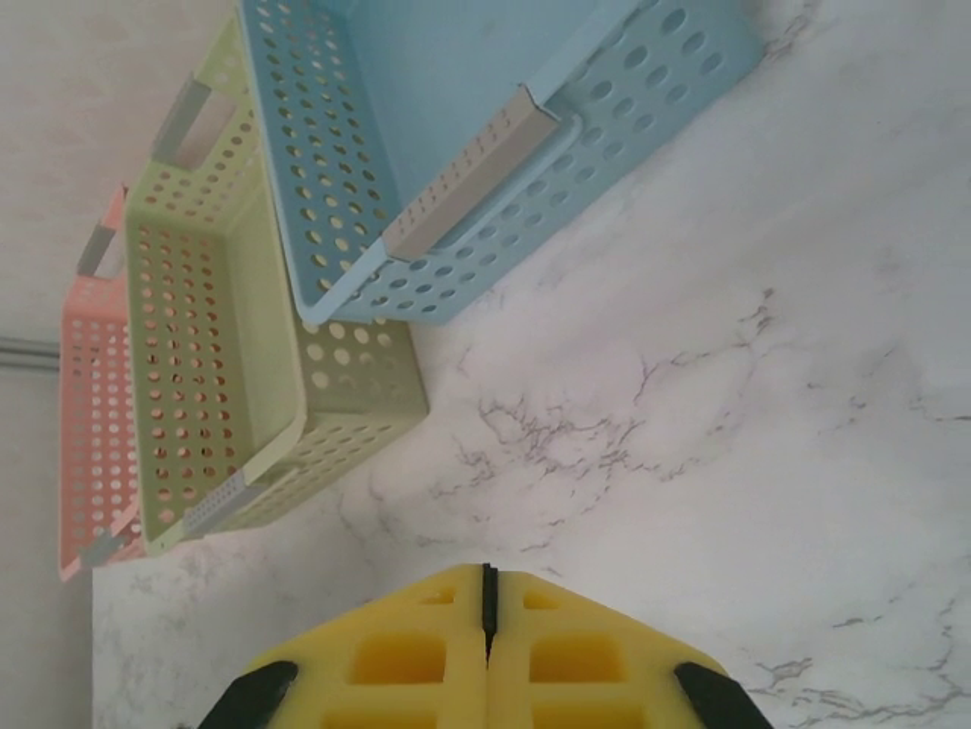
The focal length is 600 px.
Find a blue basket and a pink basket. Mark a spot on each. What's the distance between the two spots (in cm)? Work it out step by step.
Blue basket: at (375, 91), depth ≈ 39.0 cm
Pink basket: at (99, 470), depth ≈ 57.3 cm
Gap in the image plane ≈ 41.0 cm
Depth gap = 57.3 - 39.0 = 18.3 cm
Straight-line distance = √(gap in the image plane² + depth gap²) = √(41.0² + 18.3²) = 44.9 cm
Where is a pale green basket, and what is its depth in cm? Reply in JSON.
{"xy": [258, 403], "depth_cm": 46.0}
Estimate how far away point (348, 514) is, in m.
0.37
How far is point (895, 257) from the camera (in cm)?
18.5
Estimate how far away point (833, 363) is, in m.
0.19
